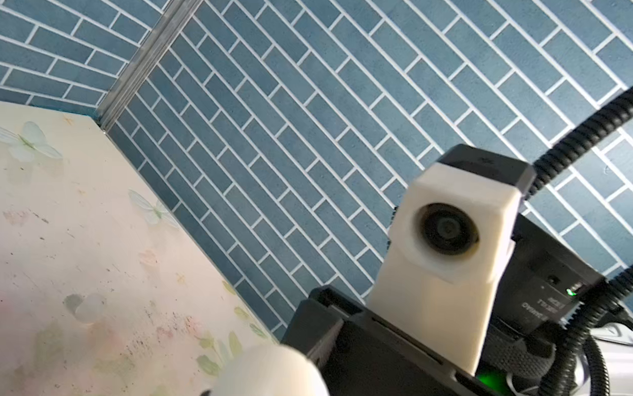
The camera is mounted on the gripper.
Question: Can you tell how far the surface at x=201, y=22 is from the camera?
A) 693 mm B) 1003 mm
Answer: A) 693 mm

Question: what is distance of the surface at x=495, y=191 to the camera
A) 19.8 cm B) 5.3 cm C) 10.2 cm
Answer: C) 10.2 cm

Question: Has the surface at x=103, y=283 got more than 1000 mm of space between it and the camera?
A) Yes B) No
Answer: B) No

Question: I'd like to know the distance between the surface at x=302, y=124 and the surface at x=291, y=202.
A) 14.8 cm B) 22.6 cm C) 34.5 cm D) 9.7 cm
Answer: A) 14.8 cm

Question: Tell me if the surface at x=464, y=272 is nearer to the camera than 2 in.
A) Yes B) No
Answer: B) No

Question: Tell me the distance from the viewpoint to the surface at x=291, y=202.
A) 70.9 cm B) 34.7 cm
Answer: A) 70.9 cm

